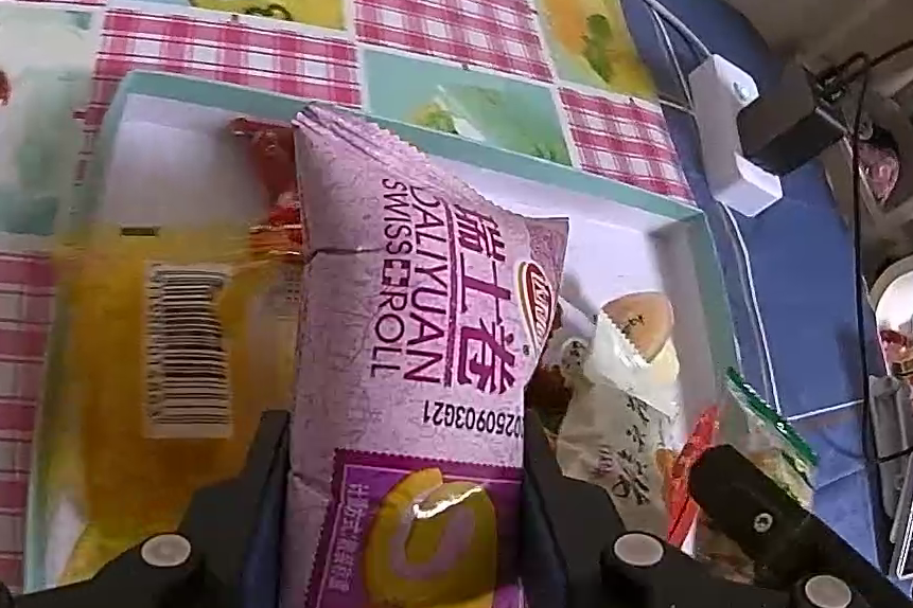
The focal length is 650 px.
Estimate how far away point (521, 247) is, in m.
0.109
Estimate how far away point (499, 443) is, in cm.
9.4
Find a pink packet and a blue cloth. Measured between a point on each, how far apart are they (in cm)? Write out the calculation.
Pink packet: pixel (428, 287), depth ≈ 9.6 cm
Blue cloth: pixel (794, 268), depth ≈ 38.7 cm
Offset across the image ≈ 26.8 cm
Depth offset = 38.7 - 9.6 = 29.1 cm
Straight-line distance = sqrt(offset across the image^2 + depth offset^2) = sqrt(26.8^2 + 29.1^2) = 39.6 cm
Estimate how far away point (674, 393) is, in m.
0.292
